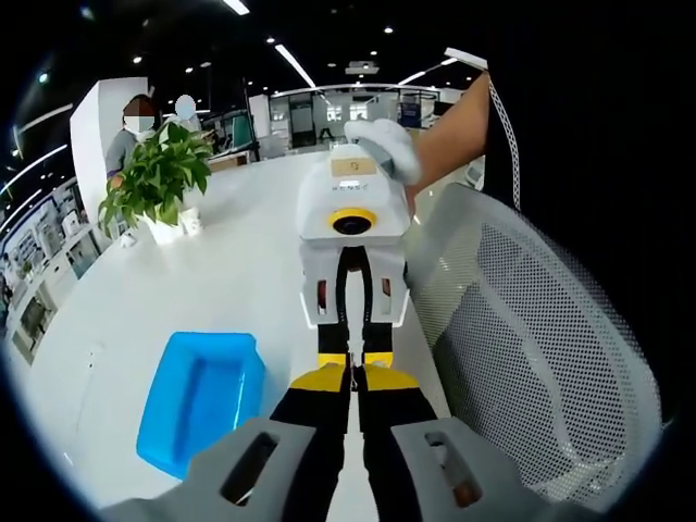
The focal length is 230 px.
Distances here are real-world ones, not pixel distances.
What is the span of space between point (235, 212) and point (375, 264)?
2.071ft

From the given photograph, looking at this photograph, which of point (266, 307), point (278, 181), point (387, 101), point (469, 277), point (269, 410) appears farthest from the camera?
point (387, 101)

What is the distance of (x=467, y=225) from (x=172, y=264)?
603 millimetres

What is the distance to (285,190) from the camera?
2.542ft

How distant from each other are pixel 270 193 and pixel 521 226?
30.89 inches

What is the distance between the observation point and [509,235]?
0.209 m

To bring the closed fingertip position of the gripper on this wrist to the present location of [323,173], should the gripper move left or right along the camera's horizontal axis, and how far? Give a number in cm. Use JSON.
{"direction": "left", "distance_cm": 2.0}

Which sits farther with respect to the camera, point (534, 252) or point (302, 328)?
point (302, 328)

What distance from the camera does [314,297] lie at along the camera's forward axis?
6.65 inches

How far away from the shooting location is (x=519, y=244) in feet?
0.643

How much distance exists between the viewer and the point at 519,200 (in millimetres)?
191

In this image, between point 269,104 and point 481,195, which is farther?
point 269,104

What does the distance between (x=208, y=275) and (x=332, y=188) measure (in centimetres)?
38.3

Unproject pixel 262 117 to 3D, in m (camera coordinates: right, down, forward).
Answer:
(-2.130, -3.438, 4.399)

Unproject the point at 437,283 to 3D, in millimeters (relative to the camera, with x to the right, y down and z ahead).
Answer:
(125, 31, 318)

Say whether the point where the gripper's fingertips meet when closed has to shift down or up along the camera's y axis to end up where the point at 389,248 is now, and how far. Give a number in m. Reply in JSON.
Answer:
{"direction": "up", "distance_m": 0.069}

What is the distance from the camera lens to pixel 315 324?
0.163m

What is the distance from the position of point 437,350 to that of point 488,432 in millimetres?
139

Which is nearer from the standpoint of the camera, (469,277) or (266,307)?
(469,277)

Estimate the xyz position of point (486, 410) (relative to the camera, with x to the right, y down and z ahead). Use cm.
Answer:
(13.5, 14.9, 16.5)

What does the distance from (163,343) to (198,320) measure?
0.075 meters

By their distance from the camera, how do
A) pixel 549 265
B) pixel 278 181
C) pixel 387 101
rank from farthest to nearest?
pixel 387 101 → pixel 278 181 → pixel 549 265

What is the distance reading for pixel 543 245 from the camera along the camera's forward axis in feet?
0.541

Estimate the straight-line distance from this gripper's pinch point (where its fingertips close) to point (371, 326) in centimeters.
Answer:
4.7

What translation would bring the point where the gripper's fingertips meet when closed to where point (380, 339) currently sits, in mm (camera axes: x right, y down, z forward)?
(17, -3, 41)

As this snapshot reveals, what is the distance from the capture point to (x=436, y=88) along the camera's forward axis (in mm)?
3977

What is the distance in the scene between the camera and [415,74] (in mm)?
3753
